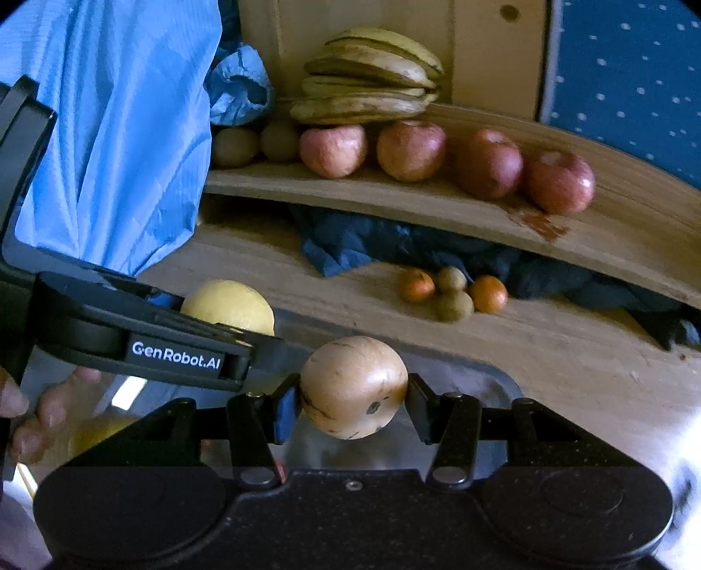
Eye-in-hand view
- Let me know the depth of the round brown fruit at pixel [354, 386]. Report lengths in centimetres. No need to be exact. Answer in a sentence.
- Along the camera's viewing axis, the round brown fruit at pixel [354, 386] is 11 cm out.
- Depth of the surface at [411, 352] from the viewer in centimetres? No need to be exact. Answer in a sentence.
- The depth of the surface at [411, 352] is 23 cm.
- depth of the surface at [449, 546]
Report lengths in centimetres. No need to be exact. Answer in a sentence.
- Along the camera's viewing axis, the surface at [449, 546] is 4 cm out.
- Camera-wise, the surface at [355, 275] or the surface at [96, 342], which is closer? Answer in a sentence.
- Comparing the surface at [355, 275] and the surface at [96, 342], the smaller distance from the camera belongs to the surface at [96, 342].
- Work out how far the round brown fruit at pixel [354, 386] is from the surface at [96, 342]. Report lengths in centimetres. No need to be exact. Answer in a sentence.
- Going straight from the round brown fruit at pixel [354, 386] to the surface at [96, 342] covers 9 cm.
- Depth reading at the surface at [189, 425] in centimetres? No need to be exact. Answer in a sentence.
- The distance from the camera to the surface at [189, 425] is 7 cm.
- is the surface at [369, 36] closer than 10 cm to the camera
- No.
- Estimate the distance that separates the surface at [449, 546] and the surface at [189, 425]. Report lengths in centimetres. No need to be exact. Answer in a sentence.
- A straight line from the surface at [449, 546] to the surface at [189, 425] would be 7 cm long.
